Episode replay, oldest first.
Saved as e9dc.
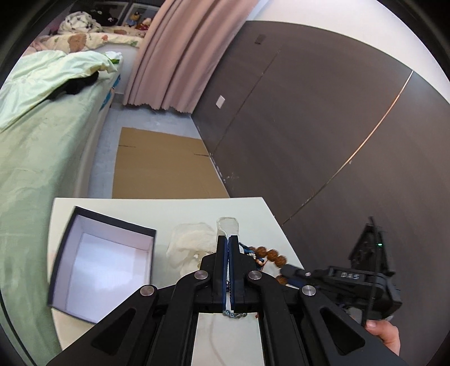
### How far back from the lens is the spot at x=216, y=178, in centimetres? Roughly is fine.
The spot at x=216, y=178 sits about 115 cm away.

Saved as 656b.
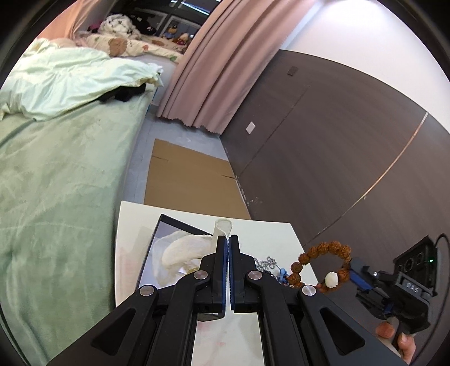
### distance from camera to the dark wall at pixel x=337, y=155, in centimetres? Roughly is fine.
I'd estimate 70 cm.

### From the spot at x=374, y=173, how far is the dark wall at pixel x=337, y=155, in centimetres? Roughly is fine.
Roughly 22 cm.

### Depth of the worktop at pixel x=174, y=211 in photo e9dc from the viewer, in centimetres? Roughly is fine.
About 28 cm from the camera.

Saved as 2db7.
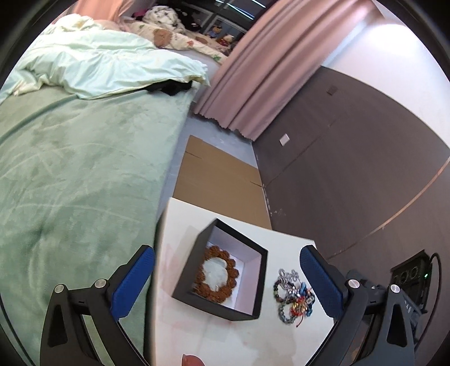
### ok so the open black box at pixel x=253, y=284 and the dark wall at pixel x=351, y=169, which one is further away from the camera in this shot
The dark wall, by depth.

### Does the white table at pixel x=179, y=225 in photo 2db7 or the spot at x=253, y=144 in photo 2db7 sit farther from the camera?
The spot at x=253, y=144 in photo 2db7, by depth.

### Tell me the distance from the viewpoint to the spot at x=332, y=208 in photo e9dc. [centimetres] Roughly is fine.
Around 58 cm.

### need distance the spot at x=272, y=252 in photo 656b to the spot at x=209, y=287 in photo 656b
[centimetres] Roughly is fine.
I'd say 33 cm.

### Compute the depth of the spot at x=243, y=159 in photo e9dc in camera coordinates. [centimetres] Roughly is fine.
The depth is 101 cm.

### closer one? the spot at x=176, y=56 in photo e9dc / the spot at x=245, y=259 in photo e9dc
The spot at x=245, y=259 in photo e9dc is in front.

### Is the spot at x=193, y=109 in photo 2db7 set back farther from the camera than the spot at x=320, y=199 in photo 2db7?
Yes.

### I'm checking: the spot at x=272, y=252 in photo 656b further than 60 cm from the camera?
No.

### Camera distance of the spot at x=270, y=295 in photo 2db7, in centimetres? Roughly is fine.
Maybe 28 cm.

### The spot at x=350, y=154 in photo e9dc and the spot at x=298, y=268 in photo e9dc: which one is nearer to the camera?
The spot at x=298, y=268 in photo e9dc is nearer the lens.

